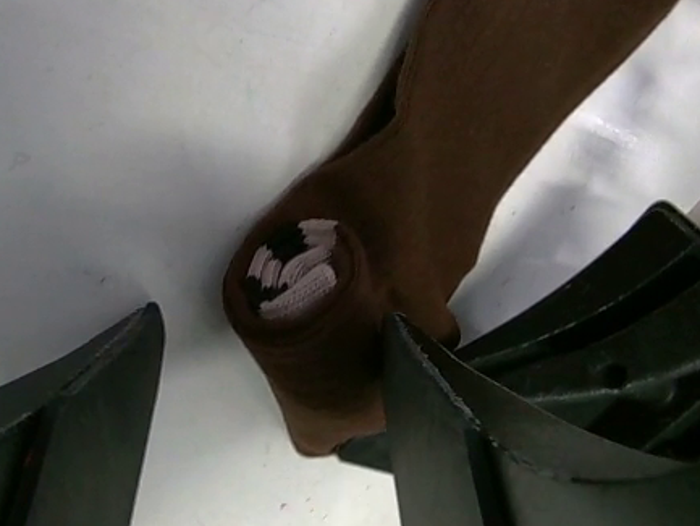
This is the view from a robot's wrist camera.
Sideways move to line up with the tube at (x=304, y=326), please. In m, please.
right by 0.009
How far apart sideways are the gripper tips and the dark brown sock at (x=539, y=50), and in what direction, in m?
right by 0.078
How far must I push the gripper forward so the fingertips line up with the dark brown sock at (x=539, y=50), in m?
0.085
